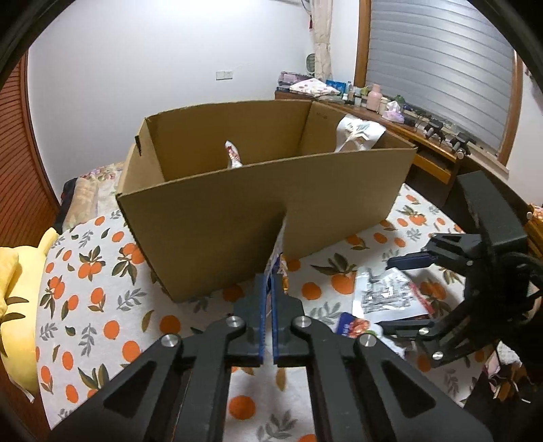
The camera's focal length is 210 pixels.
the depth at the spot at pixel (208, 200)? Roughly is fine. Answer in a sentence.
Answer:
Along the camera's viewing axis, the spot at pixel (208, 200) is 117 millimetres out.
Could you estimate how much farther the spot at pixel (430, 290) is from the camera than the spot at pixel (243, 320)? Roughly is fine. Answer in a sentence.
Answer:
Relative to the spot at pixel (243, 320), the spot at pixel (430, 290) is further back by 106 millimetres.
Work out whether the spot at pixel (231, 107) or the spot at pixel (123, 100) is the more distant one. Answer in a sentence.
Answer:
Of the spot at pixel (231, 107) and the spot at pixel (123, 100), the one with the larger depth is the spot at pixel (123, 100).
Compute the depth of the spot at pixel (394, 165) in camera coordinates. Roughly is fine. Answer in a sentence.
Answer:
Measured from the camera, the spot at pixel (394, 165) is 190 millimetres away.
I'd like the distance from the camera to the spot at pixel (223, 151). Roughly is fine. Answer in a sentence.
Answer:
The camera is separated from the spot at pixel (223, 151) by 329 millimetres.
